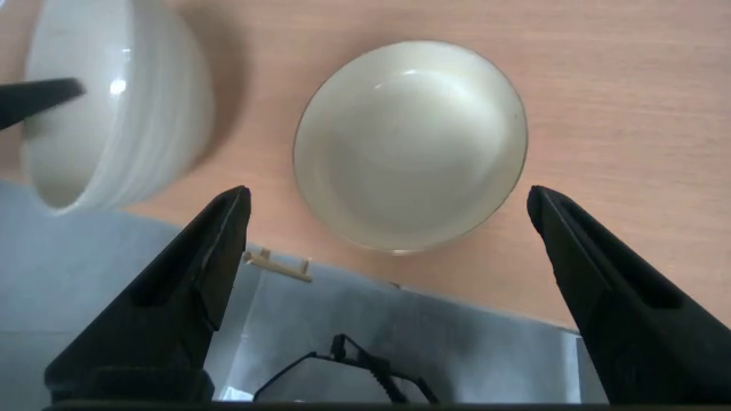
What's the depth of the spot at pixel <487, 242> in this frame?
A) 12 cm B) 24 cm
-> B) 24 cm
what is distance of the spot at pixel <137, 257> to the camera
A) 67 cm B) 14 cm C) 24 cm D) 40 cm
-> A) 67 cm
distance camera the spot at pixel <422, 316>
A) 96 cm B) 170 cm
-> A) 96 cm
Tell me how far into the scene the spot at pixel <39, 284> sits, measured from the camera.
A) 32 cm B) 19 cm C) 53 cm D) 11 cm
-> C) 53 cm
